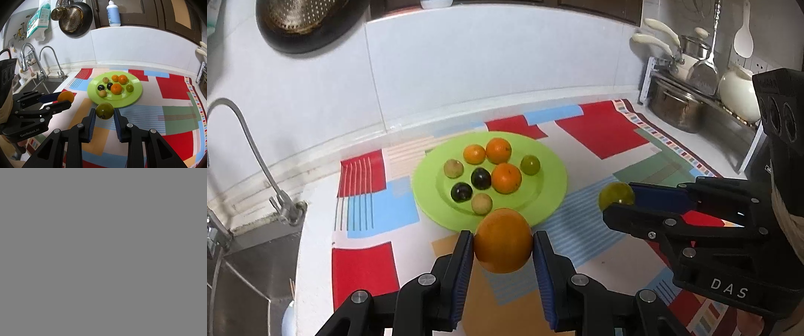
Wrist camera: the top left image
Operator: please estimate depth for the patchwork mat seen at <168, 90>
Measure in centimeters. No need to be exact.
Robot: approximately 27 centimeters
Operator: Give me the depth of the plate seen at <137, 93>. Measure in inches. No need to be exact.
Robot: approximately 10 inches
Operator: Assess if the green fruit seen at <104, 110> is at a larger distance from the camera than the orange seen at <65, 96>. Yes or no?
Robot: no
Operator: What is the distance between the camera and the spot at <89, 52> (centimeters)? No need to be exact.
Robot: approximately 42 centimeters
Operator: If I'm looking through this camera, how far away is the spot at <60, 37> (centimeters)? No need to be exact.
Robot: approximately 38 centimeters
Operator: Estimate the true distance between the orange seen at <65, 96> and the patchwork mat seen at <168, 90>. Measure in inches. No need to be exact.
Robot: approximately 15 inches
